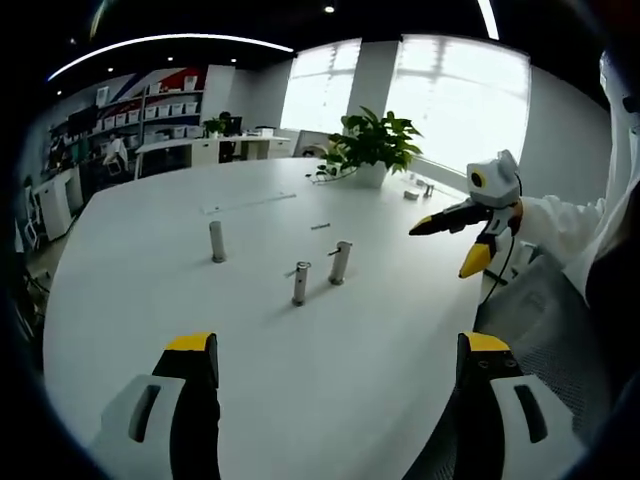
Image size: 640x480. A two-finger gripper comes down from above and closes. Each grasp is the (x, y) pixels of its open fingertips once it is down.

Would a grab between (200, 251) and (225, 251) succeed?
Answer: No

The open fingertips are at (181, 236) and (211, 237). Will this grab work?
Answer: No

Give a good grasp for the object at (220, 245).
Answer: [[204, 242], [228, 239]]

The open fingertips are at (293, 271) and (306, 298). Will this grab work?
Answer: Yes

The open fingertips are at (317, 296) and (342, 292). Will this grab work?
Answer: No

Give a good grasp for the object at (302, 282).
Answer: [[290, 270], [313, 298]]

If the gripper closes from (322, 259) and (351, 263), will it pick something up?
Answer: Yes

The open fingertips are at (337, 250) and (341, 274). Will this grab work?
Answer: Yes

